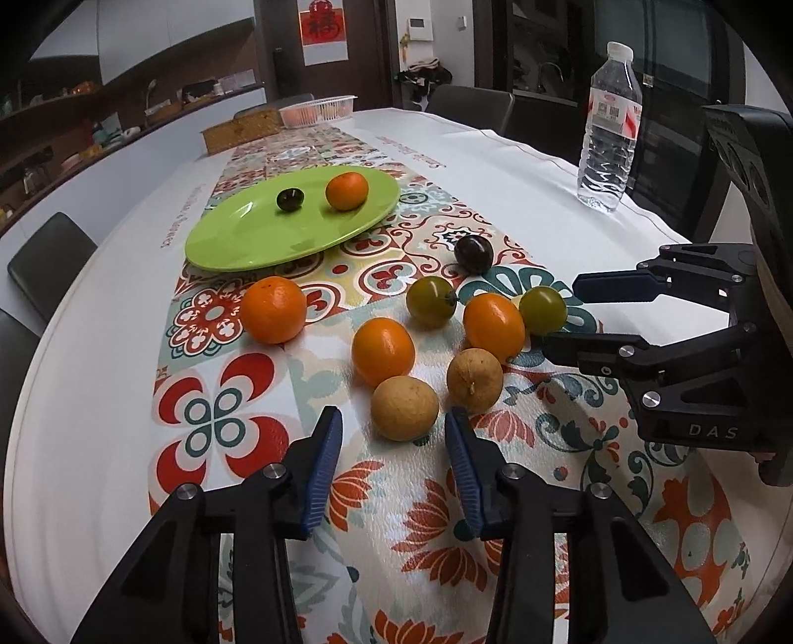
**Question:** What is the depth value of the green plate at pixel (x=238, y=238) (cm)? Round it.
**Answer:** 26cm

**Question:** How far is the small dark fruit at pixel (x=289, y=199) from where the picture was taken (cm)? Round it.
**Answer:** 27cm

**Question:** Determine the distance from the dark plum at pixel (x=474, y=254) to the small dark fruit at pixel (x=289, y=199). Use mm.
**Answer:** 194mm

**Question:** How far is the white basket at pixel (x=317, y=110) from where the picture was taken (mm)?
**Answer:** 746mm

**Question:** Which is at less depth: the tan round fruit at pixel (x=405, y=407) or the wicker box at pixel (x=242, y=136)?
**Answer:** the tan round fruit

